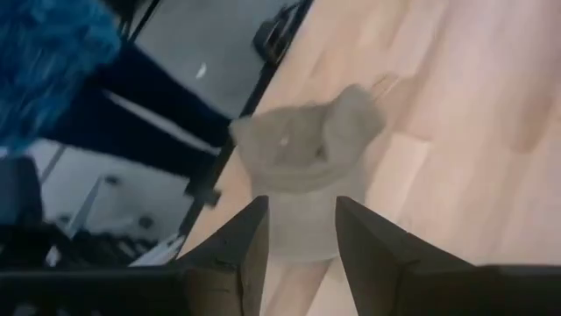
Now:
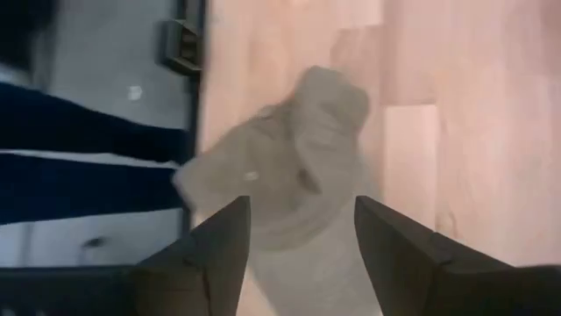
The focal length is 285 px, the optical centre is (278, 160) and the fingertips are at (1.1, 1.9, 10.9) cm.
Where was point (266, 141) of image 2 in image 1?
[303, 123]
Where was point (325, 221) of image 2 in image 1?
[325, 182]
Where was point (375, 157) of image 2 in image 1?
[372, 166]
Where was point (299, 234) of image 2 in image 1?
[304, 185]
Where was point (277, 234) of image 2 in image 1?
[288, 179]
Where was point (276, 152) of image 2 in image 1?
[308, 132]
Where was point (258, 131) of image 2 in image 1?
[300, 114]
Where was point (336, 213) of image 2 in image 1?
[334, 180]
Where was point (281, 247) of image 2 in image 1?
[288, 189]
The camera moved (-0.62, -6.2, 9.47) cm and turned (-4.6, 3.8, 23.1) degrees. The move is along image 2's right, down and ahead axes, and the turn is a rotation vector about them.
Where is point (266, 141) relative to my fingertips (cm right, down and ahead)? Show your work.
Match in image 1: (303, 123)
Lens distortion: small
Corrected for the turn = (303, 123) rotated by (4.6, -3.8, -23.1) degrees = (263, 97)
Shift in y = 97 - 141 = -44 px
Pixels from centre = 97 - 160 = -63 px
Depth = (focal length * move down - pixels from centre * move ahead) / shift = (285 * (-6.2) - (-63) * 9.47) / (-44) = (-1767 - (-596.61)) / (-44) = -1170.39 / (-44) = 26.6 cm
Right of the camera = (x - centre x) * depth / focal length = (266 - 278) * 26.6 / 285 = -1.1 cm
Down from the camera = (y - centre y) * depth / focal length = (141 - 160) * 26.6 / 285 = -1.8 cm
Offset = (right, down, depth) - fingertips = (-1.1, -1.8, 26.6) - (1.1, 1.9, 10.9) = (-2.2, -3.7, 15.7) cm
Between the fingers? no
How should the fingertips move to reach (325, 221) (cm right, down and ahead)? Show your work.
Match in image 1: (325, 182)
Lens distortion: small
Corrected for the turn = (325, 182) rotated by (4.6, -3.8, -23.1) degrees = (307, 143)
Shift in y = 143 - 221 = -78 px
Pixels from centre = 143 - 160 = -17 px
Depth = (focal length * move down - pixels from centre * move ahead) / shift = (285 * (-6.2) - (-17) * 9.47) / (-78) = (-1767 - (-160.99)) / (-78) = -1606.01 / (-78) = 20.6 cm
Right of the camera = (x - centre x) * depth / focal length = (325 - 278) * 20.6 / 285 = 3.4 cm
Down from the camera = (y - centre y) * depth / focal length = (221 - 160) * 20.6 / 285 = 4.4 cm
Offset = (right, down, depth) - fingertips = (3.4, 4.4, 20.6) - (1.1, 1.9, 10.9) = (2.3, 2.5, 9.7) cm
Between the fingers? no
